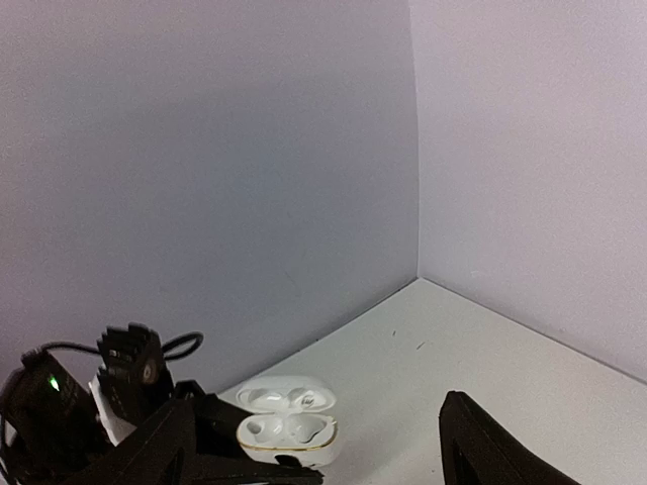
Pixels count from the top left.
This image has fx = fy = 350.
> So is the point at (480, 367) further from the camera than 90 centimeters, would you say? Answer in JSON.
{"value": false}
> How far does the point at (318, 107) lie from the point of view of this shot, in cm? Answer in JSON.
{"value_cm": 53.9}
> which of the point at (540, 117) and the point at (484, 213) does the camera see from farther away
Answer in JSON.
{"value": "point at (484, 213)"}
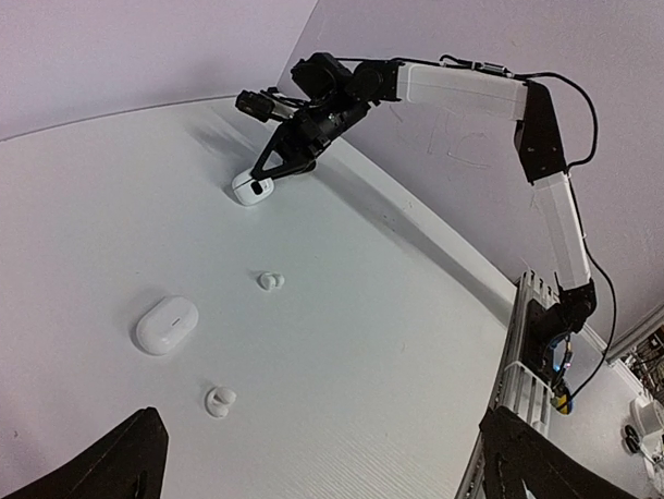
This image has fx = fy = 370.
> So is the point at (623, 182) further from the camera than 40 centimeters, would you say? Answer in JSON.
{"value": true}
> How far does the point at (38, 440) lie from the point of view of this shot, in cm? Answer in JSON.
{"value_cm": 19.3}
> which of the point at (90, 262) and the point at (314, 57) does the camera see from farther away
Answer in JSON.
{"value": "point at (314, 57)"}
